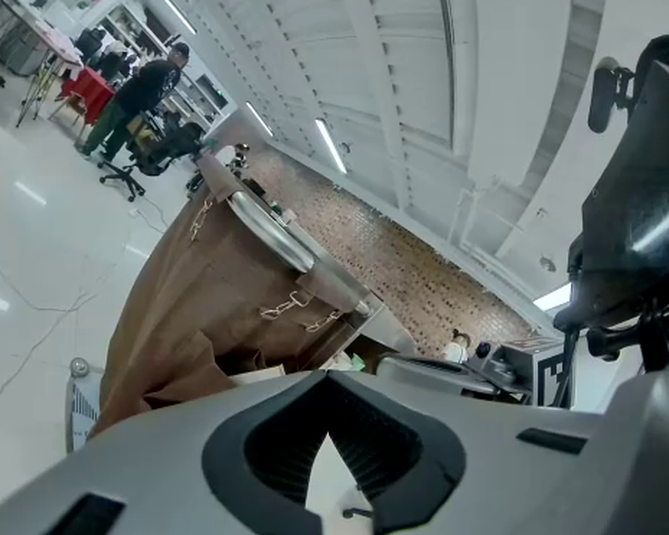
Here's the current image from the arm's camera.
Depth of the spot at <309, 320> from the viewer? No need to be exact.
About 294 millimetres from the camera.
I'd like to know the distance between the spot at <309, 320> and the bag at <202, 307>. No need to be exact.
Estimated: 138 millimetres.
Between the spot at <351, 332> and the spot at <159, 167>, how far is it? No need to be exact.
~1897 millimetres
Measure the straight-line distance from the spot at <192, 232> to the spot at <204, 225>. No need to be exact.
Straight line: 22 millimetres.
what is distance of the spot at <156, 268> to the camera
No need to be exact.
Depth: 323 millimetres.
